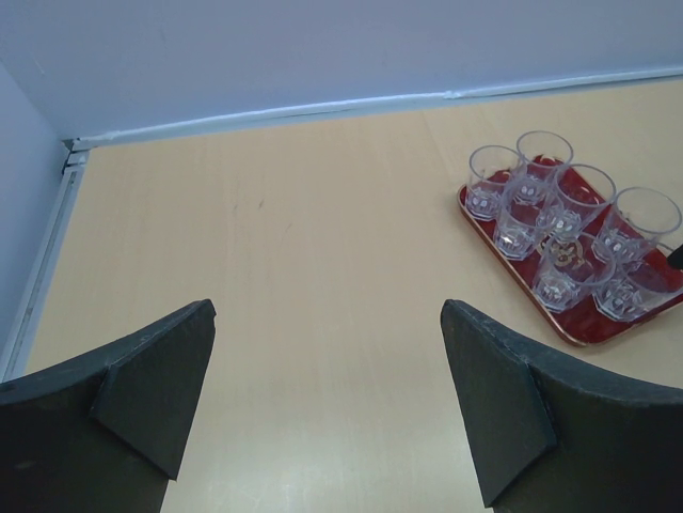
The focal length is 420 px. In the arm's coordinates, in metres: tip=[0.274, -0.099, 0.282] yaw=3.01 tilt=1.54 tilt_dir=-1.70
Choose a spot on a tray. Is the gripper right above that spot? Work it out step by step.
Tray: at (582, 326)
Going straight down, the gripper lands at: (348, 467)
Offset right in the image: about 0.242 m
Offset up in the image: about 0.128 m
Image right, in the arm's axes = (cos(yaw), sin(yaw)) = (cos(3.01), sin(3.01)) = (-0.991, 0.131)
Image up, in the arm's axes = (-sin(yaw), cos(yaw)) = (-0.131, -0.991)
Move = offset right * image right + offset up * image up = 0.242 * (-0.991, 0.131) + 0.128 * (-0.131, -0.991) = (-0.257, -0.095) m
Target = tip + move = (0.274, -0.099) + (-0.257, -0.095) = (0.017, -0.194) m
Length of the move = sqrt((-0.257)^2 + (-0.095)^2) = 0.274 m
Lined up (within 0.02 m)? 0.274 >= 0.02, so no
